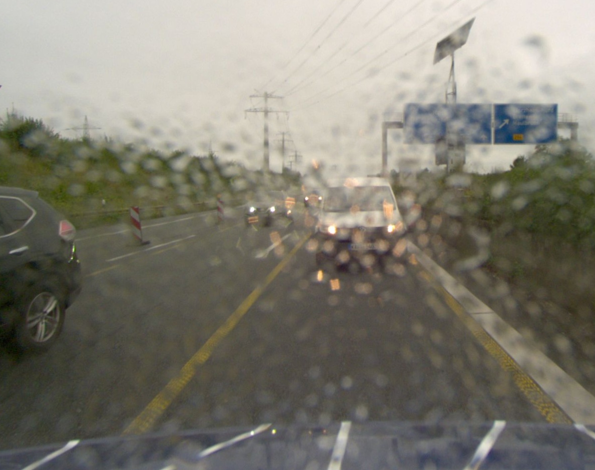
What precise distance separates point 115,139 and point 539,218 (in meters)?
52.1

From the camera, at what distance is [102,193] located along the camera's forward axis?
117ft

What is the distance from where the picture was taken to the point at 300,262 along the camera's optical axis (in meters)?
10.6

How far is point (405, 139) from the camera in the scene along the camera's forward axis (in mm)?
45693

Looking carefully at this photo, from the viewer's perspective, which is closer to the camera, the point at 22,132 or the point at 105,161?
the point at 22,132

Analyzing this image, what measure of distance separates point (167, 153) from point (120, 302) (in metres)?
55.3

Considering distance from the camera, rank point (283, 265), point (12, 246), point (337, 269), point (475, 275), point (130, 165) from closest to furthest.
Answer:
1. point (12, 246)
2. point (475, 275)
3. point (337, 269)
4. point (283, 265)
5. point (130, 165)

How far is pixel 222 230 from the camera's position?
19946 mm

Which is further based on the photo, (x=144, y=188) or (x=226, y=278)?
(x=144, y=188)

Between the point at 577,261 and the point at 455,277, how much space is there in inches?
120

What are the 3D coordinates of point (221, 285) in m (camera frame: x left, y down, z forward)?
(1.29, 0.87, 8.41)

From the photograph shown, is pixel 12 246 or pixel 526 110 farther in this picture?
pixel 526 110

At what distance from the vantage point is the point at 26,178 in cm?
2958

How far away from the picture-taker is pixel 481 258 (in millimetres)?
8038

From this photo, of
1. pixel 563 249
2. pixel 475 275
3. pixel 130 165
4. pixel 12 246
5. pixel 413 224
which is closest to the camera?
pixel 12 246

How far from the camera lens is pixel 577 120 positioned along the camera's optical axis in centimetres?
4359

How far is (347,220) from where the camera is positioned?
28.9 feet

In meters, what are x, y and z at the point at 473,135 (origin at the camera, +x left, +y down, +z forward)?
(-18.58, -10.38, 44.78)

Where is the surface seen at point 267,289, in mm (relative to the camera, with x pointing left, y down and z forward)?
(450, 904, 7952)

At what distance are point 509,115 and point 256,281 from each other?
44.3m

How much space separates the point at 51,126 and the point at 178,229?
880 inches

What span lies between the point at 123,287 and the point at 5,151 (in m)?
29.8

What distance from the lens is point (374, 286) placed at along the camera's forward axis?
772cm
